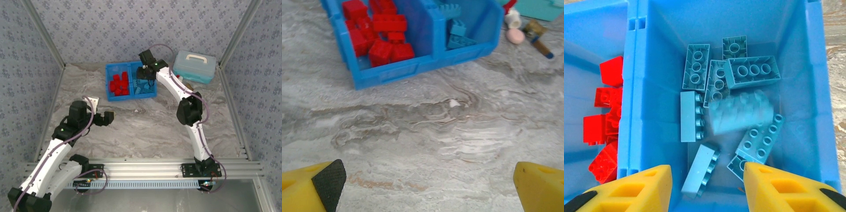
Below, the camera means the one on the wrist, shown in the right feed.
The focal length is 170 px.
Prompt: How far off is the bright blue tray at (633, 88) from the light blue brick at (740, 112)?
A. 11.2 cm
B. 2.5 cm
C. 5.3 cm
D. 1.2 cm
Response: A.

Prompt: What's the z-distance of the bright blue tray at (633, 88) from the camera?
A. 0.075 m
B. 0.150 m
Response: B.

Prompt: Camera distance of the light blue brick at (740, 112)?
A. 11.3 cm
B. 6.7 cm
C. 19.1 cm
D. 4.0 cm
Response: C.

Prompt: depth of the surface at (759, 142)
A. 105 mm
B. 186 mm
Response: B.

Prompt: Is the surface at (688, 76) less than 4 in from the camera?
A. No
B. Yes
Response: A.

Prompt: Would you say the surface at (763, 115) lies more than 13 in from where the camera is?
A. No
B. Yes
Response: A.

